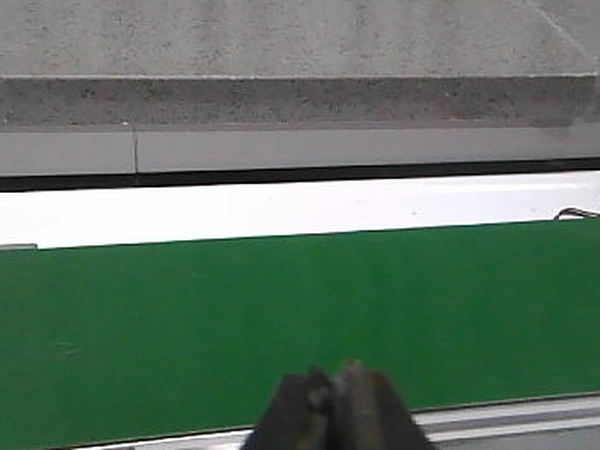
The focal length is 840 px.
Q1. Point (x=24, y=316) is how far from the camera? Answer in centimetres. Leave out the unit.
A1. 43.8

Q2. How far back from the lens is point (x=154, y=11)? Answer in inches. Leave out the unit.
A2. 29.1

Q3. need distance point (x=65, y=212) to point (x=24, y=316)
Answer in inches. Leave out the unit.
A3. 8.5

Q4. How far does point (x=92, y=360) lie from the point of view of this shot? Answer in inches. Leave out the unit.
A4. 16.3

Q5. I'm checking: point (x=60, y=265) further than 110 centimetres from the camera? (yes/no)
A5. no

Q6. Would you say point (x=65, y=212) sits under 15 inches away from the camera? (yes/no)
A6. no

